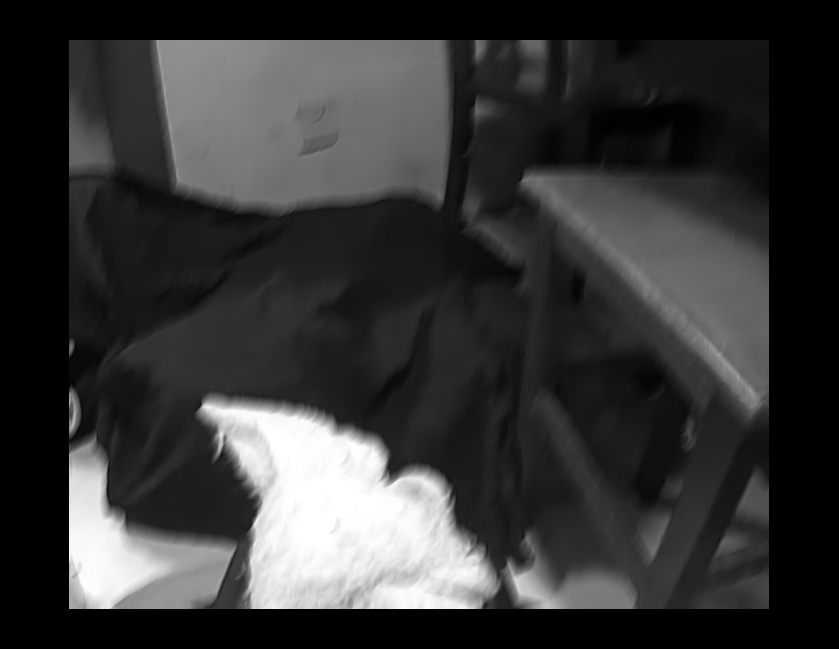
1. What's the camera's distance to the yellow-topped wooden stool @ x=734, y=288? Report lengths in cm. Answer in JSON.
{"answer_cm": 39.9}
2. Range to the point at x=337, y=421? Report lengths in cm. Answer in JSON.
{"answer_cm": 74.4}
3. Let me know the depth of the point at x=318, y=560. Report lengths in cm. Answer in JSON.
{"answer_cm": 9.1}
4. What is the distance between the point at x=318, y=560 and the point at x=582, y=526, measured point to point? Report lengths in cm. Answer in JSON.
{"answer_cm": 76.5}
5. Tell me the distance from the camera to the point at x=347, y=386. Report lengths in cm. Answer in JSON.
{"answer_cm": 76.6}
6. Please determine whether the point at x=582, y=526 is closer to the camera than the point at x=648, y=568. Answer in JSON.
{"answer": false}
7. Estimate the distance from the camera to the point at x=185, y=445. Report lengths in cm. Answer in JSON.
{"answer_cm": 71.3}
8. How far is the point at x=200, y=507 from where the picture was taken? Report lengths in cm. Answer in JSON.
{"answer_cm": 72.6}
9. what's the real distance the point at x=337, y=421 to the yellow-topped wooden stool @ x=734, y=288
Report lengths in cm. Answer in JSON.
{"answer_cm": 48.5}
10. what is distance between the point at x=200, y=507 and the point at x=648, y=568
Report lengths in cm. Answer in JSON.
{"answer_cm": 52.5}
